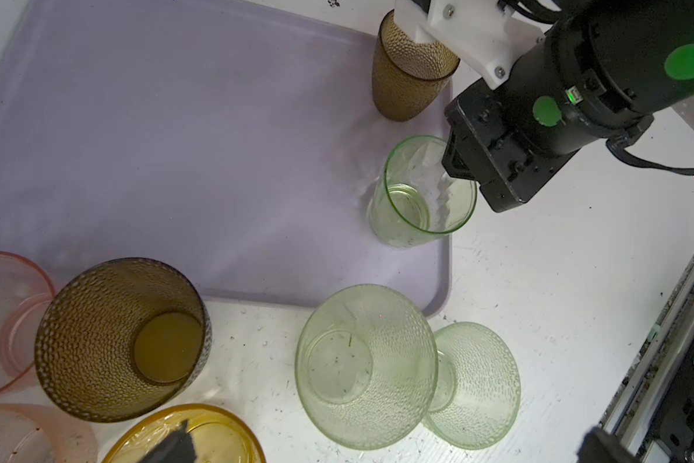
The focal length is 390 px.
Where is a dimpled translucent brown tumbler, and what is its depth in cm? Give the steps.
Pixel: (405, 89)
Opposite edges: (374, 53), (436, 96)
Apparent size = sqrt((436 - 374)**2 + (96 - 53)**2) = 75 px
True size ~ 6.3 cm
Depth = focal length * true size / apparent size = 390 * 6.3 / 75 = 32.8 cm
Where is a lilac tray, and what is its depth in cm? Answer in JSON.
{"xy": [179, 130], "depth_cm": 34.0}
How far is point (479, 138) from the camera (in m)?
0.21
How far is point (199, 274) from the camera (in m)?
0.31
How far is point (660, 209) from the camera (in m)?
0.46
